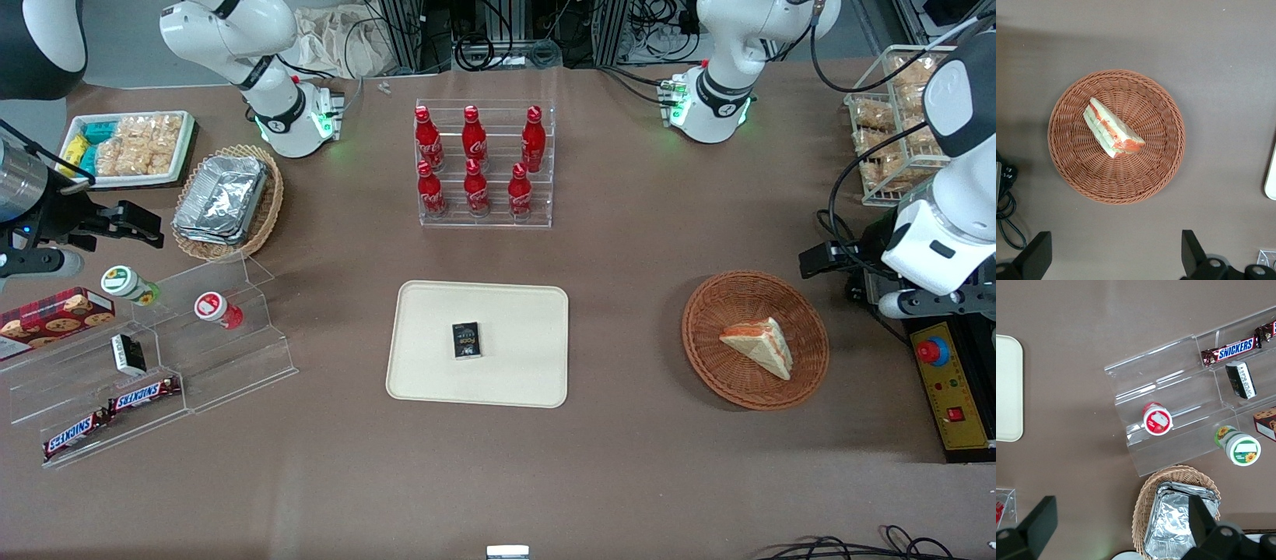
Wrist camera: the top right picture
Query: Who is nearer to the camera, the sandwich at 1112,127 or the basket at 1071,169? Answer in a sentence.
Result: The sandwich sits closer.
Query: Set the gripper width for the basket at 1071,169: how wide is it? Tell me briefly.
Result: Best guess: 29 cm.
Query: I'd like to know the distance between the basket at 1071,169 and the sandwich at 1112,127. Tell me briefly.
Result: Estimated: 16 cm.
